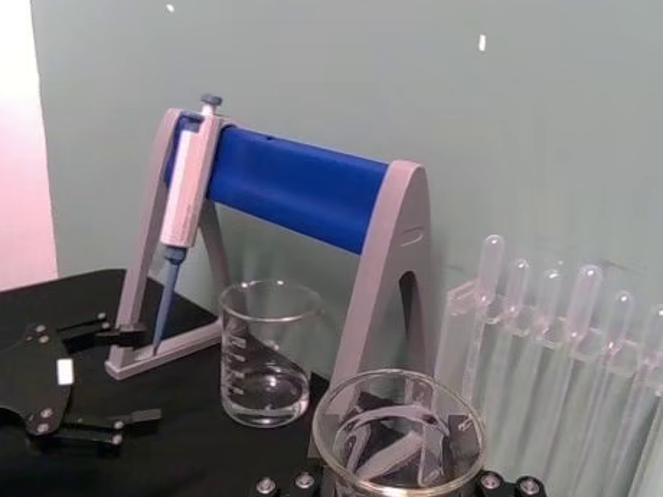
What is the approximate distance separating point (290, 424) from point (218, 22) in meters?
0.438

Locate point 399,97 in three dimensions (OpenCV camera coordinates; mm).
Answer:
(60, -131, 490)

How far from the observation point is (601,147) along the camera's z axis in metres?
0.380

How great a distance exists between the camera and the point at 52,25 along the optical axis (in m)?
0.913

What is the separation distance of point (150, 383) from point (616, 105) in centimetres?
49.4

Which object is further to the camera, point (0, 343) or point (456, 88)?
point (0, 343)

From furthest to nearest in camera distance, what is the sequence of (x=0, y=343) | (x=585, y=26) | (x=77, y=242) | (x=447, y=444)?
(x=77, y=242) > (x=0, y=343) > (x=585, y=26) > (x=447, y=444)

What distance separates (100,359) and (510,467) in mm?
433

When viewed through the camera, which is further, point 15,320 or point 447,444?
point 15,320

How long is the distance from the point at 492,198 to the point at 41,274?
935 millimetres

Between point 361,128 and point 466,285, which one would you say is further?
point 361,128

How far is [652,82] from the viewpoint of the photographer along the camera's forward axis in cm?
35.1

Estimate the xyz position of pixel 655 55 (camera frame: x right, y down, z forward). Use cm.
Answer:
(20.5, -12.3, 34.7)

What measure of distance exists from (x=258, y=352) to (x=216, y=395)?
102 mm

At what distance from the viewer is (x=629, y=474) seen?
41.0cm

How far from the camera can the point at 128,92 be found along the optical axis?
80.0 cm

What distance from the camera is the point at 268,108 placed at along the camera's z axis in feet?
1.995

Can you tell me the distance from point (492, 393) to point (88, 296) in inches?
21.30

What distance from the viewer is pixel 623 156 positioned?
14.62 inches

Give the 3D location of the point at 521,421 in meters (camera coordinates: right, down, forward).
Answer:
(0.160, 0.146, 0.465)

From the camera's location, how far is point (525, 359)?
451 mm

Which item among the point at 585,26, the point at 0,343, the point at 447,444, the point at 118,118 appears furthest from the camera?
the point at 118,118

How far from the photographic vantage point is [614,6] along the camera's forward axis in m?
0.358
